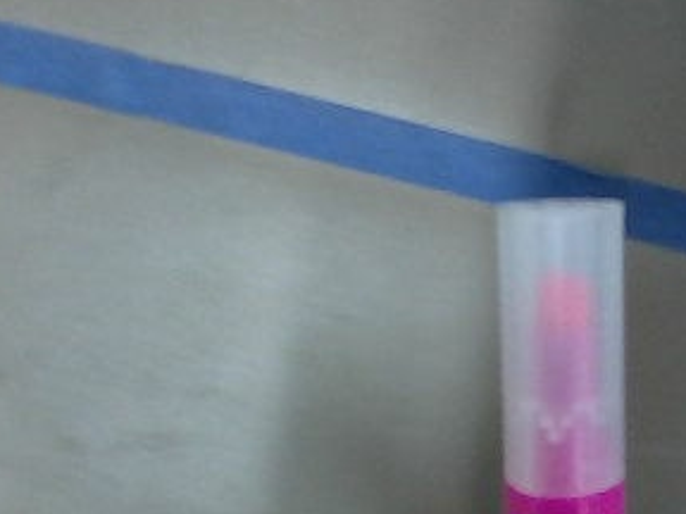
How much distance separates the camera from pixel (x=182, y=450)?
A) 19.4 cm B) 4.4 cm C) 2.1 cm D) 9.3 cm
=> A
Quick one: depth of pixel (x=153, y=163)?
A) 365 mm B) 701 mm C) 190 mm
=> C
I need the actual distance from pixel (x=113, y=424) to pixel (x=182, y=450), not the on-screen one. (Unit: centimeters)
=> 1.2 cm
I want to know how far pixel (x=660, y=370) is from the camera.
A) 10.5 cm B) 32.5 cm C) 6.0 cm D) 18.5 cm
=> D
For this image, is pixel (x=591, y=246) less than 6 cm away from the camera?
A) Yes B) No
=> B
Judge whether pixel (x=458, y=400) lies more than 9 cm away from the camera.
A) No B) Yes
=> B
